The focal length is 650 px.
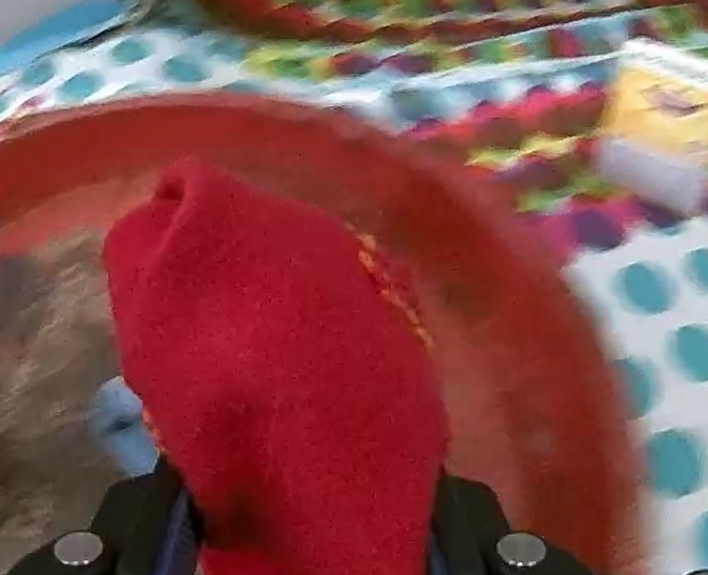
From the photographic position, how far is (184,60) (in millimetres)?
310

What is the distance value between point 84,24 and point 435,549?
33.4 centimetres

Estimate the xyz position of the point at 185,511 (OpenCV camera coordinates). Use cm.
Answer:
(-2.5, 3.4, 9.2)

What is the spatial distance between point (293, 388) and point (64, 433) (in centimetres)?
15.2

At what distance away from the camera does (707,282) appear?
23.2 cm

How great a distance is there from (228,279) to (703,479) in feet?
0.573

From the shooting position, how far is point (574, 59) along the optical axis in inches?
12.43

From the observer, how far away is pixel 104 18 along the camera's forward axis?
31.5cm

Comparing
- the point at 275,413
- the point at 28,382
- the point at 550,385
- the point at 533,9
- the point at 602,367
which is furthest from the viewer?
the point at 533,9

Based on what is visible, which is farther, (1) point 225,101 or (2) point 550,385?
(1) point 225,101

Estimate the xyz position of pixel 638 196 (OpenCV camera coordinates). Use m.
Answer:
(0.124, -0.038, 0.259)

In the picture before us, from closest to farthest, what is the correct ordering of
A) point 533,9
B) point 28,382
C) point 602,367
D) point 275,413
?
1. point 275,413
2. point 602,367
3. point 28,382
4. point 533,9

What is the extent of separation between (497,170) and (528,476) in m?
0.138

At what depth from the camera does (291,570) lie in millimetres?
90

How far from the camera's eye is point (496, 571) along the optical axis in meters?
0.078

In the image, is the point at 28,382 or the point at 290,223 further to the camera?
the point at 28,382

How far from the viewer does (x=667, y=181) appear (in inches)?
9.61

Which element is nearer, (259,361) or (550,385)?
(259,361)

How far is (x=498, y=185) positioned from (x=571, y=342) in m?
0.107

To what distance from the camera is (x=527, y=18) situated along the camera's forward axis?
0.350m

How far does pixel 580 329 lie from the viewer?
0.588 ft

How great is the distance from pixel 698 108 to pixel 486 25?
5.55 inches

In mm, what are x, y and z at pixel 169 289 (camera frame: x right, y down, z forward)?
(-27, 0, 92)
